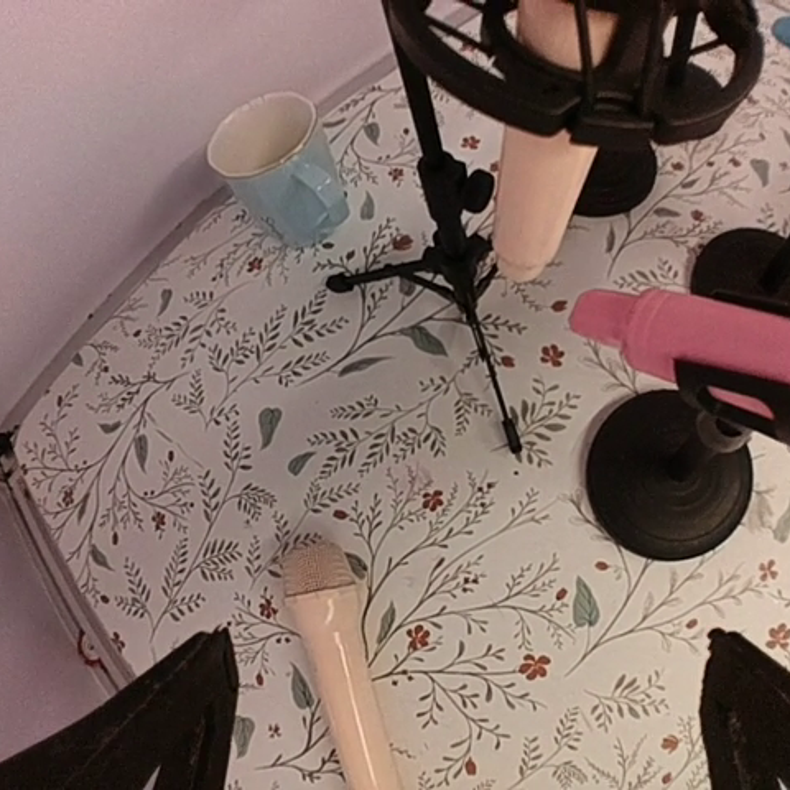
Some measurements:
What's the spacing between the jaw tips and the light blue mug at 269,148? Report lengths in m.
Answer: 0.401 m
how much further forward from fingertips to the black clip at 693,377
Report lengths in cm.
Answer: 9.4 cm
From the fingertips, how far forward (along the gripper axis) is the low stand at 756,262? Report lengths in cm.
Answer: 31.8 cm
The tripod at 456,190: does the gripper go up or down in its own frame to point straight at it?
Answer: up
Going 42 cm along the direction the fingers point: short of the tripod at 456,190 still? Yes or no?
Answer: no
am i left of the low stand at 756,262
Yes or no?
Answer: yes
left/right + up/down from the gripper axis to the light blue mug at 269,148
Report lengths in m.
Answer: left 0.150 m / up 0.086 m
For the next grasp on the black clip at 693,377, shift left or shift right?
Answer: right
